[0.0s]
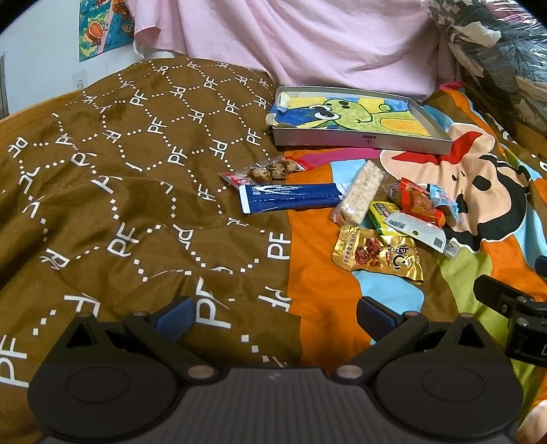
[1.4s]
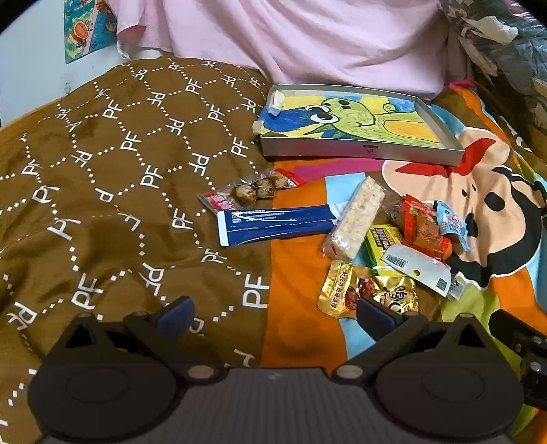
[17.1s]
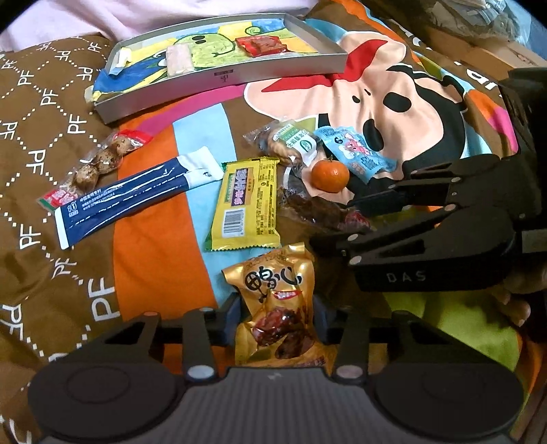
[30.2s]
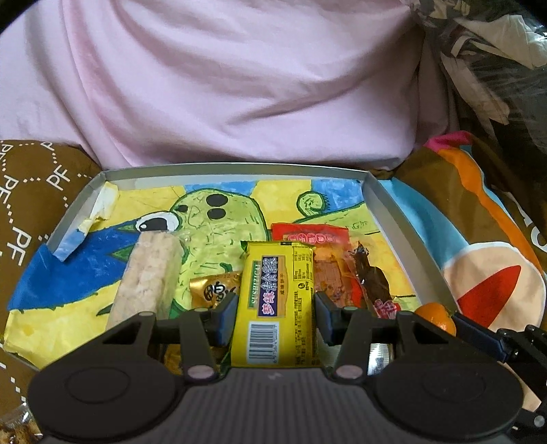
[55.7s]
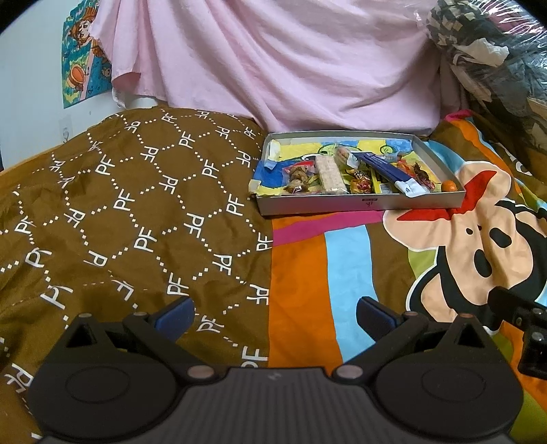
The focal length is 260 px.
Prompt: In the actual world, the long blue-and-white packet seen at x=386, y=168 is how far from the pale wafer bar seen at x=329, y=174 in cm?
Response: 9.8 cm.

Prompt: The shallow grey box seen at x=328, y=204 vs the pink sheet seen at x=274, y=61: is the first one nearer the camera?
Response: Yes.

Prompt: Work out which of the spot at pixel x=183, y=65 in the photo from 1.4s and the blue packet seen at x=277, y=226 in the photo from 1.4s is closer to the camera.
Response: The blue packet seen at x=277, y=226 in the photo from 1.4s.

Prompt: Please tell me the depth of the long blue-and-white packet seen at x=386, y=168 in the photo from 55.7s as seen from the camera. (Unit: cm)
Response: 37.8 cm.

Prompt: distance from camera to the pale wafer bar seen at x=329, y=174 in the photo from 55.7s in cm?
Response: 39.7 cm.

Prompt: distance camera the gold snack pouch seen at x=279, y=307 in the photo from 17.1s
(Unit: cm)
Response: 14.0 cm.

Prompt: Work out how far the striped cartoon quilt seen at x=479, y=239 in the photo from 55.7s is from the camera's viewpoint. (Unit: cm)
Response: 30.3 cm.

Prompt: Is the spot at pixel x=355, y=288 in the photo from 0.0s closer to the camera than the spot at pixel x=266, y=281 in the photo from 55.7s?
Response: Yes.

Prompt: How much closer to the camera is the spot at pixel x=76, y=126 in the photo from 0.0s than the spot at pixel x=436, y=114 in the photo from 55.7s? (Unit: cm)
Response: 28.8 cm.

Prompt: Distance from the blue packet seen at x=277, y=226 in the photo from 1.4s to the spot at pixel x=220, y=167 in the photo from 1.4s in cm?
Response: 13.3 cm.

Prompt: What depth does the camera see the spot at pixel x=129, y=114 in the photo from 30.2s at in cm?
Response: 25.0 cm.

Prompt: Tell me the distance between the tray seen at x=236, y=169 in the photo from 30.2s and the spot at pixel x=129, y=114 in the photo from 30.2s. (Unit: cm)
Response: 16.0 cm.

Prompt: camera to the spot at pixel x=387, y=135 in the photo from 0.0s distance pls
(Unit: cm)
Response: 38.7 cm.

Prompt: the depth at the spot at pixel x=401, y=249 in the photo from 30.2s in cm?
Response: 23.4 cm.

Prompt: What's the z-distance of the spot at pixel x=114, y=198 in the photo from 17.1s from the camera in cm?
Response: 19.6 cm.

